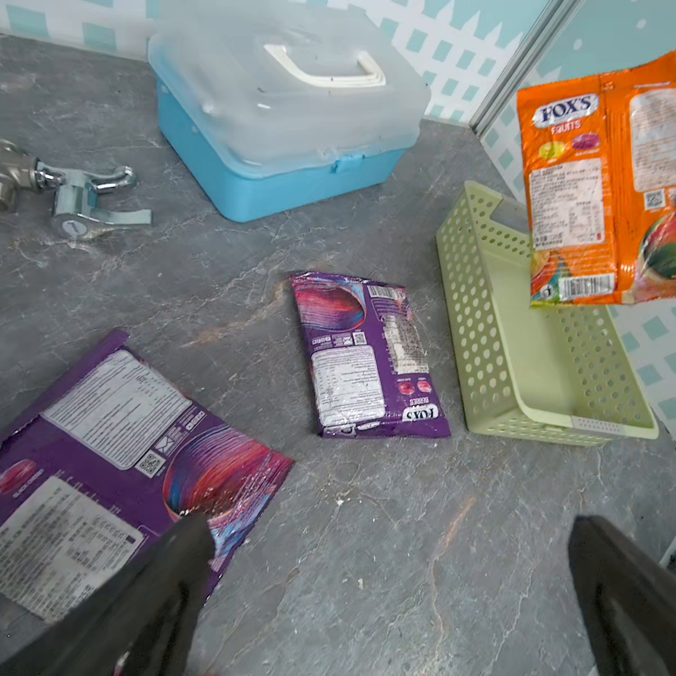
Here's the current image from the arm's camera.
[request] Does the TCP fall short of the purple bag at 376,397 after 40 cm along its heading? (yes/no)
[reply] no
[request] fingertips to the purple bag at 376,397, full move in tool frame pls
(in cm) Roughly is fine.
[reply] left by 1 cm, down by 12 cm and forward by 21 cm
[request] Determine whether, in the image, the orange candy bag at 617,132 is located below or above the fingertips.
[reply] above
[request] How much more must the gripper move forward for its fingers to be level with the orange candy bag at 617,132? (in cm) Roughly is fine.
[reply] about 24 cm
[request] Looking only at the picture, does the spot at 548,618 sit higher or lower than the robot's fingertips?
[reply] lower
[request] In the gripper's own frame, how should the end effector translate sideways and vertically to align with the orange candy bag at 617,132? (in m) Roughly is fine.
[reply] right by 0.17 m and up by 0.08 m
